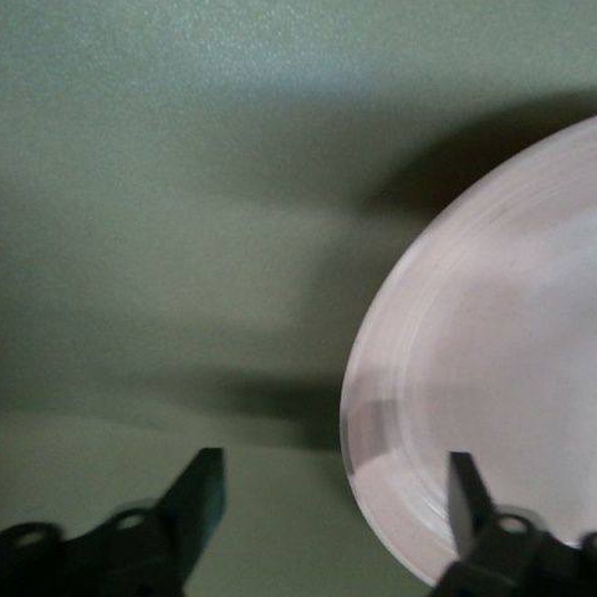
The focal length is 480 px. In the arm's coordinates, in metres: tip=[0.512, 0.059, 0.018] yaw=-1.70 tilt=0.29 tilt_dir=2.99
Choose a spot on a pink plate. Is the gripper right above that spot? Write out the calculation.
Pink plate: pixel (587, 361)
Spot straight below the gripper: (339, 438)
Error right in the image ≈ 0.089 m
Error up in the image ≈ 0.035 m
Image right, in the arm's axes = (cos(yaw), sin(yaw)) = (cos(-1.70), sin(-1.70)) = (-0.129, -0.992)
Image up, in the arm's axes = (-sin(yaw), cos(yaw)) = (0.992, -0.129)
Move = error right × image right + error up × image up = 0.089 × (-0.129, -0.992) + 0.035 × (0.992, -0.129) = (0.023, -0.093) m
Goal = tip + move = (0.512, 0.059) + (0.023, -0.093) = (0.535, -0.034) m
Distance to move = √(0.023² + (-0.093)²) = 0.096 m
Lined up (within 0.02 m)? 0.096 ≥ 0.02, so no
